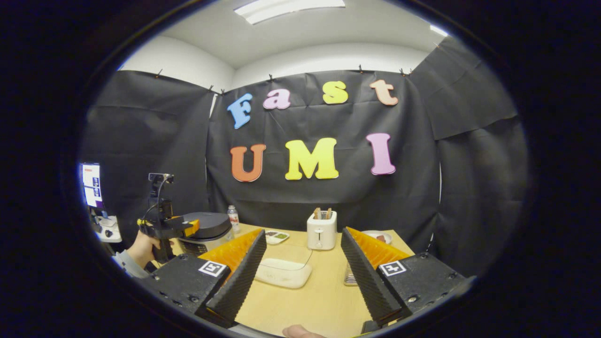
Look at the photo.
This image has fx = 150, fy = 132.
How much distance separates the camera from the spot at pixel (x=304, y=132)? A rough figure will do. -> It's roughly 1.05m from the lens.
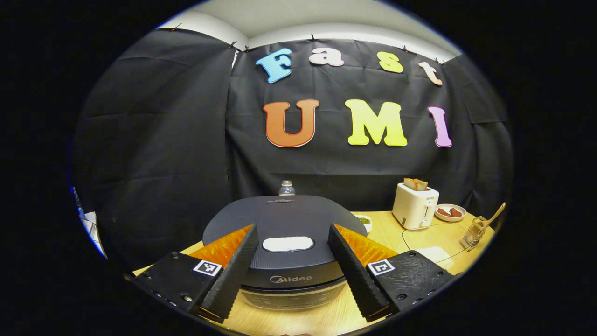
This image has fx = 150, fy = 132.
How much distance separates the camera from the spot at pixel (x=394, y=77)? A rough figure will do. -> It's roughly 0.59m from the lens.
